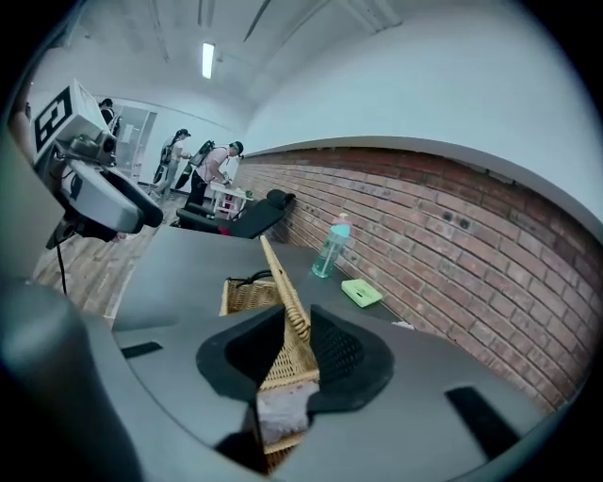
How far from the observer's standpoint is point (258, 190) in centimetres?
191.0

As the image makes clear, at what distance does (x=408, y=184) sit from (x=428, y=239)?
0.259 meters

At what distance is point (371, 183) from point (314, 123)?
68.6 cm

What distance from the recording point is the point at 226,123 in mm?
3027

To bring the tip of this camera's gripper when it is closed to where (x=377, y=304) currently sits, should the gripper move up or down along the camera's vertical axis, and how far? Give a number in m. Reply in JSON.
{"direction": "down", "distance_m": 0.229}

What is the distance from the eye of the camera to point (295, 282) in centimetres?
47.8

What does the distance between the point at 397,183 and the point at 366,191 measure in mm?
166

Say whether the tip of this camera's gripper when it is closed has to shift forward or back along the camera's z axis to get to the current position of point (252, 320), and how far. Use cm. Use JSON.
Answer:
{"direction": "back", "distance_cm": 3.1}

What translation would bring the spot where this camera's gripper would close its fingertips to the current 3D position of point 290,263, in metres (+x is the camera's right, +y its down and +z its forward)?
(-0.036, 0.055, 0.499)

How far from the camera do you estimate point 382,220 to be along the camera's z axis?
618 mm

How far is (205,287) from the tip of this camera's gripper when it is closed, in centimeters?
30.4

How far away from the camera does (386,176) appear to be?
2.015ft

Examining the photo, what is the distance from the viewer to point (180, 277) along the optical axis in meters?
0.285

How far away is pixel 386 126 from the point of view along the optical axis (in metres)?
0.488

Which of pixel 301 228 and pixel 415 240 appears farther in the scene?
pixel 301 228

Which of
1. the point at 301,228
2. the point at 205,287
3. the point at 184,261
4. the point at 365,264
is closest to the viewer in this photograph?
the point at 205,287

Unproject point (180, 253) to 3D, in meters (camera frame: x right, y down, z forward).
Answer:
(-0.366, 0.048, 0.356)

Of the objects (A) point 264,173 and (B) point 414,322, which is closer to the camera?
(B) point 414,322

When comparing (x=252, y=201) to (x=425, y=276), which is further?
(x=252, y=201)

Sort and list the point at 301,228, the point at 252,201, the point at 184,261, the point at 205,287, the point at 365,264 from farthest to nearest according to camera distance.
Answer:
the point at 252,201 → the point at 301,228 → the point at 365,264 → the point at 184,261 → the point at 205,287

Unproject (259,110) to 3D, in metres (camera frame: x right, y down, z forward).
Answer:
(-0.978, -3.050, 2.645)

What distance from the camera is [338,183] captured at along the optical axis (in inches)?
33.50

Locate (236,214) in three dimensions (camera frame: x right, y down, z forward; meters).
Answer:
(-0.911, -0.344, 1.922)

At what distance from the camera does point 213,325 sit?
63 millimetres

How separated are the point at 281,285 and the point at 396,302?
0.616 metres

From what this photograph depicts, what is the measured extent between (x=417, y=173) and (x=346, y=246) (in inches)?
19.74

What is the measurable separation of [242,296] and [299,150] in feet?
4.621
